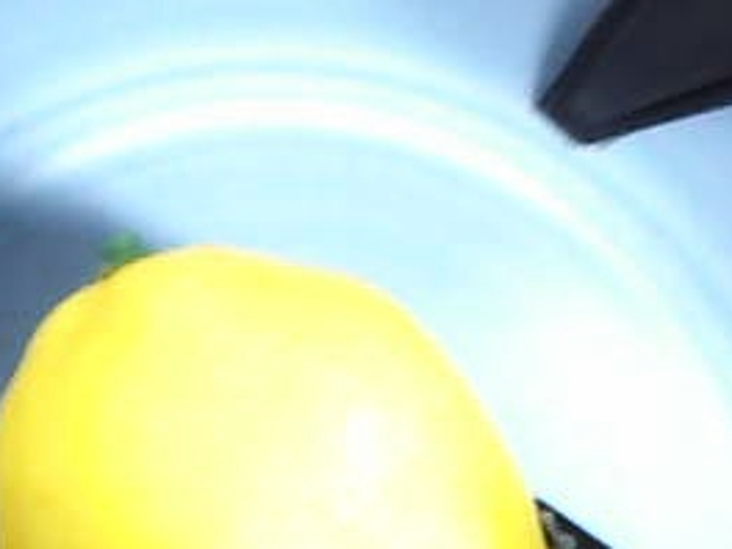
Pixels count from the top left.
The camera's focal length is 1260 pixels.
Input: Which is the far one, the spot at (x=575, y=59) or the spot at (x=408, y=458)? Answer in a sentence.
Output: Of the spot at (x=575, y=59) and the spot at (x=408, y=458), the more distant from the viewpoint is the spot at (x=575, y=59).
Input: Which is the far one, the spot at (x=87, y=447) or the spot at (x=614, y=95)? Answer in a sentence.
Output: Of the spot at (x=87, y=447) and the spot at (x=614, y=95), the more distant from the viewpoint is the spot at (x=614, y=95).
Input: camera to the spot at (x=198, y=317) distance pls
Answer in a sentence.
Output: The camera sees the spot at (x=198, y=317) at a depth of 0.107 m.
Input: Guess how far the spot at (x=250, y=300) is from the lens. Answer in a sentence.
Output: The distance between the lens and the spot at (x=250, y=300) is 0.109 m.
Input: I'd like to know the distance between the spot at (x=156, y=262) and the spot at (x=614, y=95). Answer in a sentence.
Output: A straight line from the spot at (x=156, y=262) to the spot at (x=614, y=95) would be 0.124 m long.
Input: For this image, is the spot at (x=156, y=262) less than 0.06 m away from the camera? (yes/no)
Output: No
